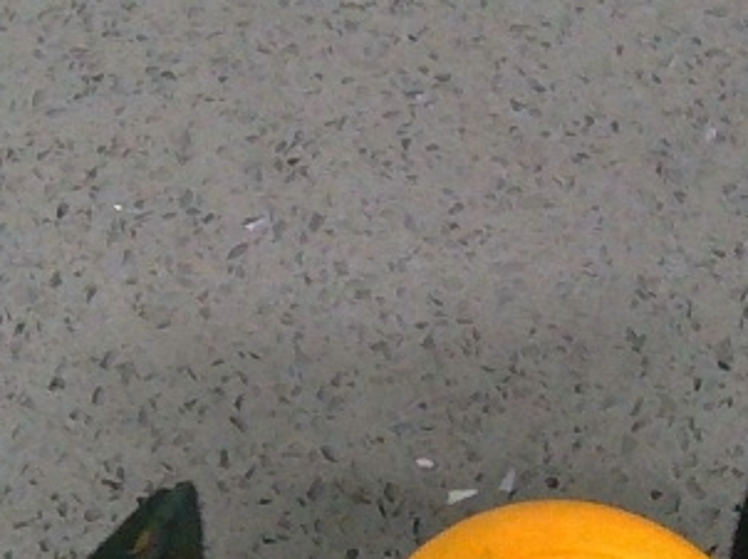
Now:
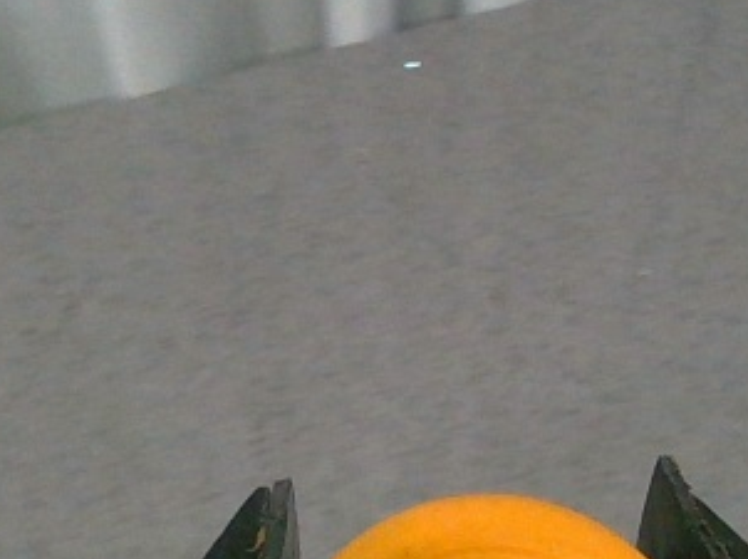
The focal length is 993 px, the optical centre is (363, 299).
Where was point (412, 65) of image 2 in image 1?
out of view
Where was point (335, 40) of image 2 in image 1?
out of view
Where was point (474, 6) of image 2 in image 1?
out of view
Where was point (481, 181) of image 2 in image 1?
out of view
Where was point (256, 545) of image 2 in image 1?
on the gripper
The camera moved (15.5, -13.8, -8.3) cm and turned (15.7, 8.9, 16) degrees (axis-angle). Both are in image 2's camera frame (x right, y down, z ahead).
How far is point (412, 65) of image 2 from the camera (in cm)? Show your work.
In image 1: out of view, so can't triangulate
Depth by eye ~ 53.5 cm
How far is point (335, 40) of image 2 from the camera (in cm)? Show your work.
In image 1: out of view, so can't triangulate
Depth by eye ~ 54.5 cm
